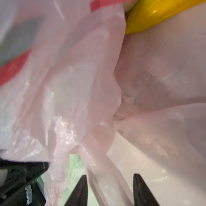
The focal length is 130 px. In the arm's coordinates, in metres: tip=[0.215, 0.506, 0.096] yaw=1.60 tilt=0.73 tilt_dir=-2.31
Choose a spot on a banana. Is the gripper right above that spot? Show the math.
Banana: at (161, 10)
Where the gripper would land: (143, 150)
Offset right in the image ≈ 0.028 m
Offset up in the image ≈ 0.137 m
Image right, in the arm's axes = (cos(yaw), sin(yaw)) = (cos(1.60), sin(1.60)) = (-0.029, 1.000)
Image up, in the arm's axes = (-sin(yaw), cos(yaw)) = (-1.000, -0.029)
Move = offset right × image right + offset up × image up = 0.028 × (-0.029, 1.000) + 0.137 × (-1.000, -0.029) = (-0.138, 0.024) m
New position = tip + move = (0.215, 0.506) + (-0.138, 0.024) = (0.077, 0.530) m
Distance to move = √((-0.138)² + 0.024²) = 0.140 m
Lined up (within 0.02 m)? 0.140 ≥ 0.02, so no
